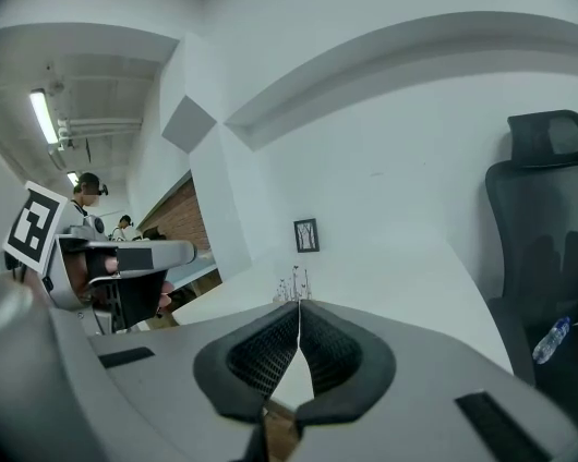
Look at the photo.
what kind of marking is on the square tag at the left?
a black and white blocky marker pattern
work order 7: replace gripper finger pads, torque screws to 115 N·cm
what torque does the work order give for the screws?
the work order says 115 N·cm.
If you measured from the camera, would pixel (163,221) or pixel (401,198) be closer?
pixel (401,198)
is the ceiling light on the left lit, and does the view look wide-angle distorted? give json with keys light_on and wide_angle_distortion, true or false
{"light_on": true, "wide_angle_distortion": true}
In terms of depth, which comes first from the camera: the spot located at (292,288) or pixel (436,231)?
the spot located at (292,288)
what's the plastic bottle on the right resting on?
the black office chair
